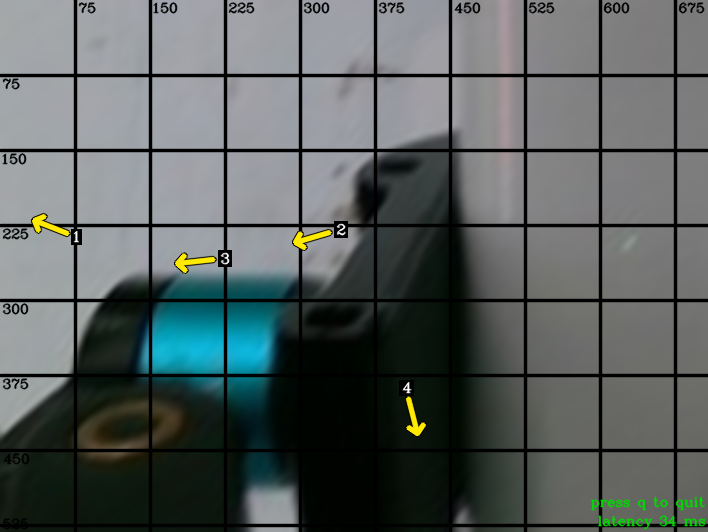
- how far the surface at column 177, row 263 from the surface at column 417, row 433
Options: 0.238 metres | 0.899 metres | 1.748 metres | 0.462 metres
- 0.238 metres
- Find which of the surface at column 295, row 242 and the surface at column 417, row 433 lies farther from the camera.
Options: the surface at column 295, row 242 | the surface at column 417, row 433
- the surface at column 295, row 242
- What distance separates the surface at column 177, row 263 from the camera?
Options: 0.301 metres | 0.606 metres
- 0.301 metres
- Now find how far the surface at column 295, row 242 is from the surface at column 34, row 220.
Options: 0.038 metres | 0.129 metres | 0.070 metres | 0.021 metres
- 0.070 metres
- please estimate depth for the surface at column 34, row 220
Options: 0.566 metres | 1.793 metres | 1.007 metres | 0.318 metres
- 0.318 metres
